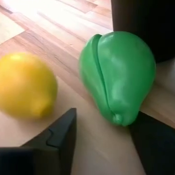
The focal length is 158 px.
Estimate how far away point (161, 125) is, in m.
0.08
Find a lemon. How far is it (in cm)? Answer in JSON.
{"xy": [22, 86], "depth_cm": 9.2}
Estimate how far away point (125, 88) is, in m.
0.08
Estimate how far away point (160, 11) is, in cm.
9.9
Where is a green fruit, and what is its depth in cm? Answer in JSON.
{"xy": [117, 77], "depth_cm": 8.4}
